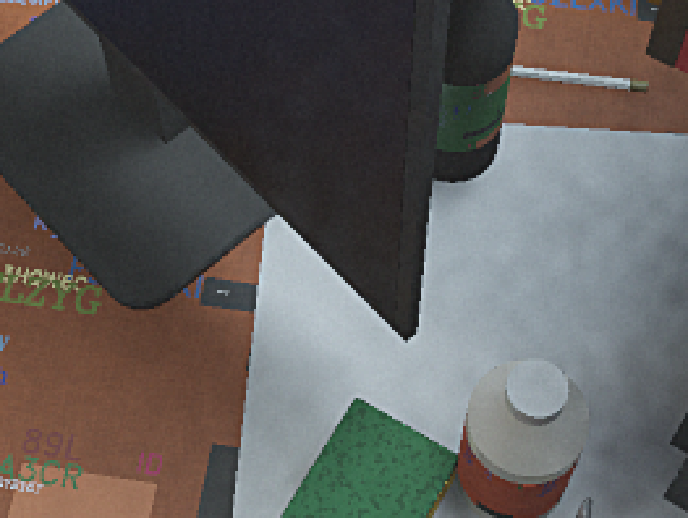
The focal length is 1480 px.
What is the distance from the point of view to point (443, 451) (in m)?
0.83

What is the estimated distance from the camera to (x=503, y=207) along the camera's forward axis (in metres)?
0.93

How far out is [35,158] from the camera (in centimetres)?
93.9

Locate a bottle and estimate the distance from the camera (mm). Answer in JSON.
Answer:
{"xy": [521, 443], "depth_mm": 750}

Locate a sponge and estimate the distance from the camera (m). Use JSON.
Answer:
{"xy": [359, 514], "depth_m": 0.814}

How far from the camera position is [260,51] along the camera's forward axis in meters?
0.67

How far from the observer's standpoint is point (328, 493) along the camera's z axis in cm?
81.9
